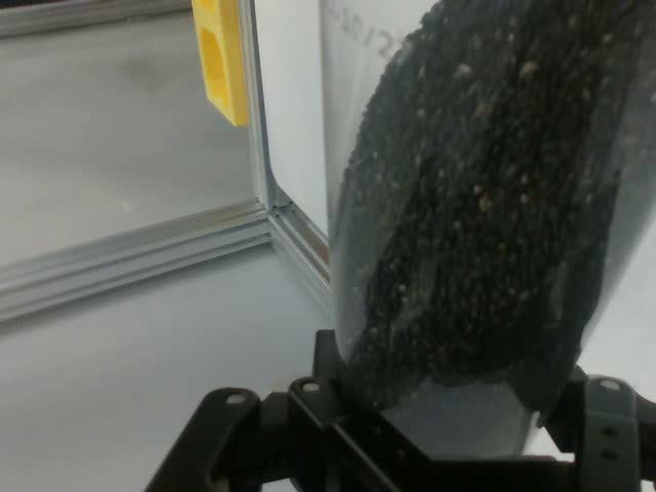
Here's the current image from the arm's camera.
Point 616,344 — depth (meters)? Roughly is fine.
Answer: 0.35 meters
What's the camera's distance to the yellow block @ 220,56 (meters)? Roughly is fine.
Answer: 0.97 meters
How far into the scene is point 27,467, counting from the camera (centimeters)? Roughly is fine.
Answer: 68 centimeters
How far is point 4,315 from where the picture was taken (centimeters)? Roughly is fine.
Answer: 86 centimeters
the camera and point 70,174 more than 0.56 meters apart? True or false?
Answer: true
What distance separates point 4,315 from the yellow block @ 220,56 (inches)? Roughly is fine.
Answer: 19 inches
